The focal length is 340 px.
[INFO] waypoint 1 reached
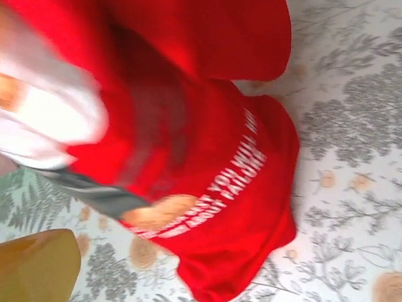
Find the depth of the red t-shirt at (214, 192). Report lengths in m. around 0.233 metres
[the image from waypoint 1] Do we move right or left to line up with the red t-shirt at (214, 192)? left
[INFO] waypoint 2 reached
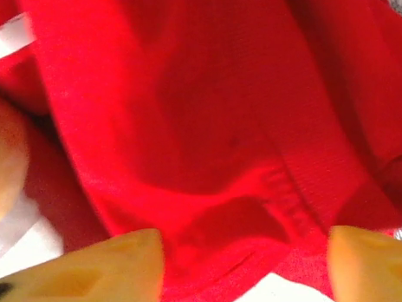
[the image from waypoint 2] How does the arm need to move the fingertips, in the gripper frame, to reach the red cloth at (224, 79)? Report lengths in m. left 0.006 metres, up 0.042 metres, forward 0.014 metres
